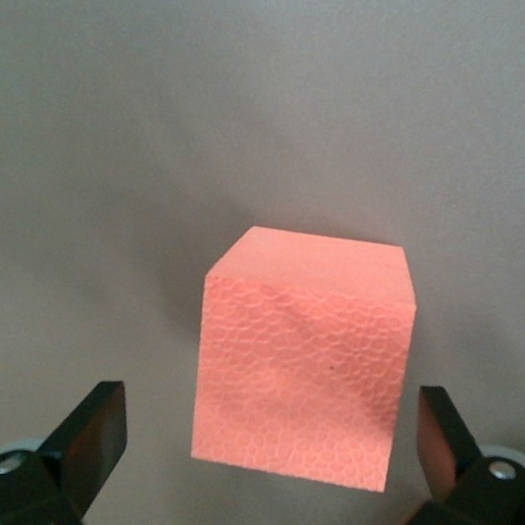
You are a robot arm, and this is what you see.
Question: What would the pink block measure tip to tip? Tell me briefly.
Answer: 7.9 cm.

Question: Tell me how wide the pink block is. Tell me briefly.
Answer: Close to 5.6 cm.

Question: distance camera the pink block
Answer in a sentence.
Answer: It's about 13.2 cm away.

